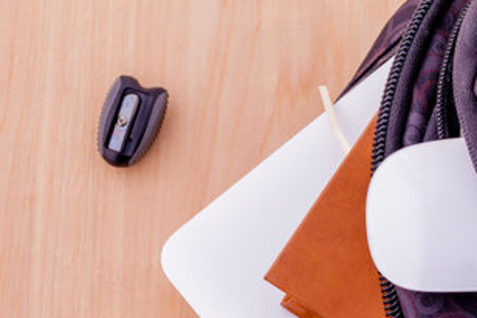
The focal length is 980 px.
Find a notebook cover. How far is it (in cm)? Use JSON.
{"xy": [336, 262], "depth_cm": 39.4}
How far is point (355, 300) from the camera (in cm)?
39.4
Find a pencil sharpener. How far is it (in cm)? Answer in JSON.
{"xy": [130, 121], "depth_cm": 45.0}
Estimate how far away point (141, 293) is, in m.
0.459
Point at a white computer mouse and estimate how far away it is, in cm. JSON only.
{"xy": [437, 224], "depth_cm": 34.4}
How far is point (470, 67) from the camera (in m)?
0.344
